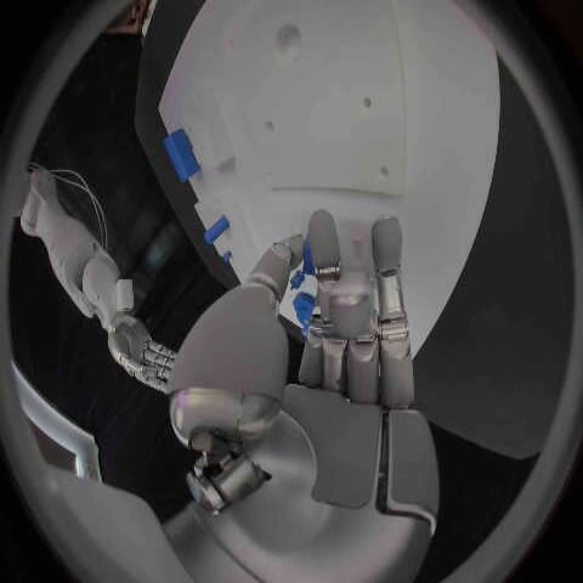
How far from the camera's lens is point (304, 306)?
21.8 cm

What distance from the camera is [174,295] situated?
1137mm

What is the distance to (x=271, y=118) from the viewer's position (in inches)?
3.52

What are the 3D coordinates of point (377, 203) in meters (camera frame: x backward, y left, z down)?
(-0.092, -0.053, -0.045)

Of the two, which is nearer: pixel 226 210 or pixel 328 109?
pixel 328 109

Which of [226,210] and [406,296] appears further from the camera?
[226,210]

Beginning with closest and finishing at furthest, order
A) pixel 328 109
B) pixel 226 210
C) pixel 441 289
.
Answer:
1. pixel 328 109
2. pixel 441 289
3. pixel 226 210

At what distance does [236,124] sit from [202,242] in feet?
1.339

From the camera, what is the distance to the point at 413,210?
0.262 ft

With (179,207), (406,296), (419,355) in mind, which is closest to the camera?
(406,296)

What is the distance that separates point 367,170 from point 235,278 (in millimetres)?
413

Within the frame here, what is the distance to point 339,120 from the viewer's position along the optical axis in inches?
2.73

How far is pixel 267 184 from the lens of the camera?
140mm

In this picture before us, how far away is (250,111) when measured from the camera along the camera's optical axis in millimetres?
95

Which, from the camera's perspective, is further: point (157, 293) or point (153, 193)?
point (157, 293)

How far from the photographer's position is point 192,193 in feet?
0.942

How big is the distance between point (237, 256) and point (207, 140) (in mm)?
166

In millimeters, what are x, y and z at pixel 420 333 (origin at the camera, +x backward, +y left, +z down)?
(-130, -123, 32)

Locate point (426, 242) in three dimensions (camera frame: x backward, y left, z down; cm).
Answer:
(-8.4, -8.6, -2.6)

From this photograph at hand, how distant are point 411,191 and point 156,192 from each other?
1123 mm

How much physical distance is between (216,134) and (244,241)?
0.383 feet

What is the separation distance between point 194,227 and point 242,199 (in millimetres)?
334

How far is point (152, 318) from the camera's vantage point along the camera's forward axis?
1018 millimetres
